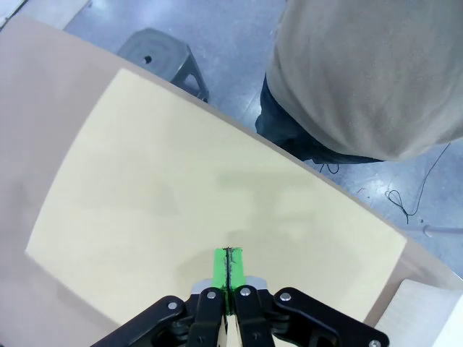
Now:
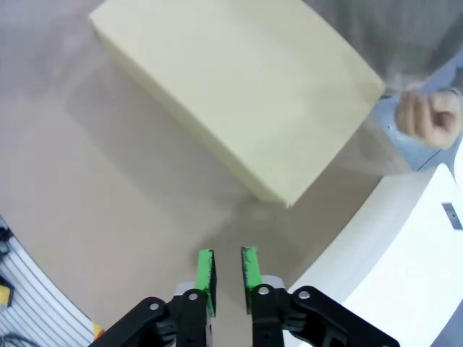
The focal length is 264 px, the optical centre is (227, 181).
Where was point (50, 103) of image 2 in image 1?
[42, 286]
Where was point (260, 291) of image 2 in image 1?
on the gripper
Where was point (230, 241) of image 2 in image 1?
out of view
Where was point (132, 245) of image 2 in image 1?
out of view
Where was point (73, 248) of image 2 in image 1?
out of view
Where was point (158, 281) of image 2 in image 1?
out of view
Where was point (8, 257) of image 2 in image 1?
out of view
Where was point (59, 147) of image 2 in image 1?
[68, 330]
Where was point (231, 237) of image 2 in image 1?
out of view
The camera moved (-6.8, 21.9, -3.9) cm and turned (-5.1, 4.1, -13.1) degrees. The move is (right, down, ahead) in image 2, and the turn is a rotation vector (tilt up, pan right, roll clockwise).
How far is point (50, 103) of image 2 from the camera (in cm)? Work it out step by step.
In image 1: (42, 286)
Lens distortion: too large to triangulate
Estimated depth ≈ 39.5 cm
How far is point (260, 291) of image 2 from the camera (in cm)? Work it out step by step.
In image 1: it moves with the camera, so can't triangulate
Estimated depth ≈ 9.8 cm
